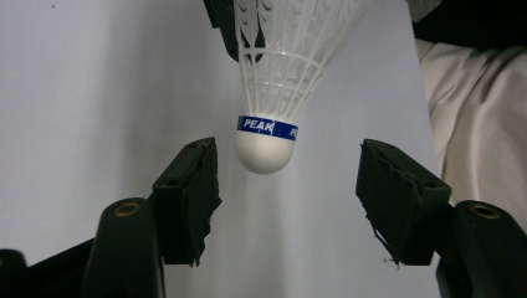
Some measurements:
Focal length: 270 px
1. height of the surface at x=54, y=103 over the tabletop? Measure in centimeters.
Its height is 0.0 centimeters.
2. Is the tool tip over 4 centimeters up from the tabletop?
Yes
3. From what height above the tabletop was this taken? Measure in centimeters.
The camera is at 20.1 centimeters.
